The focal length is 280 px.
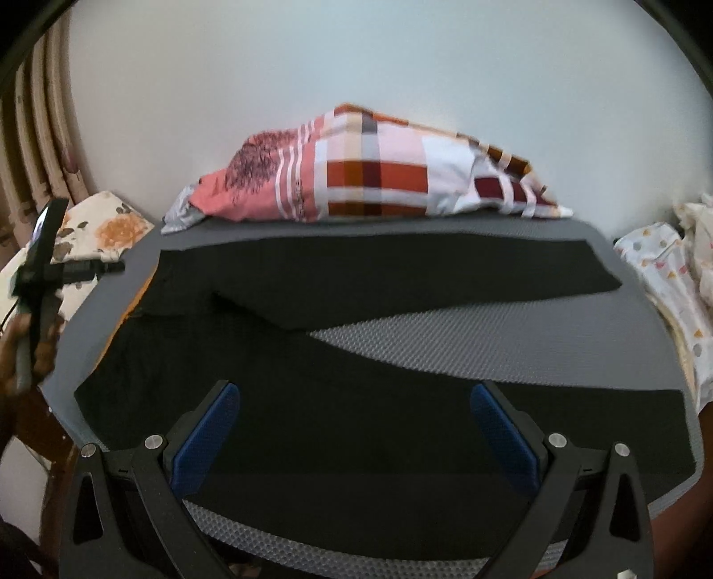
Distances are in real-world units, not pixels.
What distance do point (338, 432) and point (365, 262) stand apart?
0.243 m

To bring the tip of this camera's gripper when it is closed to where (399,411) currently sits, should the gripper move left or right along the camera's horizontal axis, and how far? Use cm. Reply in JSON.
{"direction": "right", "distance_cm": 3.7}

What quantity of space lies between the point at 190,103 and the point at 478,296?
788 mm

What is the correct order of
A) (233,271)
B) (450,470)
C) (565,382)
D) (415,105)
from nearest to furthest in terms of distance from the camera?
(450,470), (565,382), (233,271), (415,105)

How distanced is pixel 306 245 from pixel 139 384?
32.3 cm

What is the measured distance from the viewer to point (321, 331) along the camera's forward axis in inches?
11.59

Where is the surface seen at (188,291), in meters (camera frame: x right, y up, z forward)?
(-0.258, 0.013, 0.365)

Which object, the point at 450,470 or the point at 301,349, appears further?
the point at 301,349

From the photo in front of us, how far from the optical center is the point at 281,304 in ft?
1.054

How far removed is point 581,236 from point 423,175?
36.5cm

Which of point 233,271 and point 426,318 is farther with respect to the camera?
point 233,271

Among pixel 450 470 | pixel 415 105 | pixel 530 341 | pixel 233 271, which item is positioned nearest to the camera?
pixel 450 470

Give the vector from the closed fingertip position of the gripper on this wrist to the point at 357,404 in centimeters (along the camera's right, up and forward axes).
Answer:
(0.1, -5.4, 9.4)

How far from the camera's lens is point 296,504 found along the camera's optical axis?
0.528 feet

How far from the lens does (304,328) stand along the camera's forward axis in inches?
11.54

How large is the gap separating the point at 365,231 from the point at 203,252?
30.5 centimetres

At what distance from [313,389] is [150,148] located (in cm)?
85.9

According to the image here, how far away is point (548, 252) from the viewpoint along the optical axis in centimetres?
37.2

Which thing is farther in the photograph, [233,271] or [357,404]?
[233,271]

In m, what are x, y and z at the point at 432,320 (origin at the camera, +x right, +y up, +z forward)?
(0.087, -0.023, 0.295)

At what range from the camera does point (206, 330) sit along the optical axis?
0.950ft

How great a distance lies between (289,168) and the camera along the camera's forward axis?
0.440 metres

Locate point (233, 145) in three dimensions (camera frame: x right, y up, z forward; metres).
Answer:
(-0.310, 0.395, 0.561)

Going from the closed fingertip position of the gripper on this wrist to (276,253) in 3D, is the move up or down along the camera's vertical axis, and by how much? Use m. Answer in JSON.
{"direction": "up", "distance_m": 0.111}

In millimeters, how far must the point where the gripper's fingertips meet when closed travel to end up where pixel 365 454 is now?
106

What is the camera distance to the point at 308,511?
0.515ft

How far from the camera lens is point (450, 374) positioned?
0.798 ft
